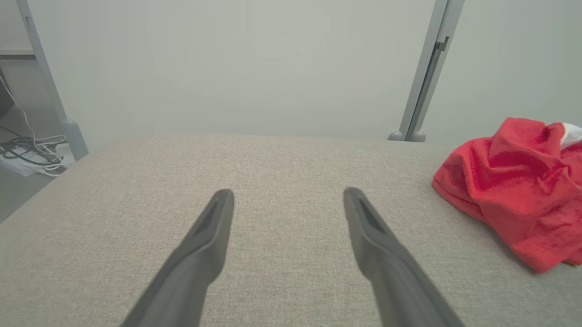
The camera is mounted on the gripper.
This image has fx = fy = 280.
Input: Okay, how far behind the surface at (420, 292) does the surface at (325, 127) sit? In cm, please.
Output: 75.0 centimetres
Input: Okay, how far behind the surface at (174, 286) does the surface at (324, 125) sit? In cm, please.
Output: 74.5 centimetres
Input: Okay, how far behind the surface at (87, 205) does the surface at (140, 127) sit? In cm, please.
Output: 51.4 centimetres
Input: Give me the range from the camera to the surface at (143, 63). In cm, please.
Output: 71.5 centimetres
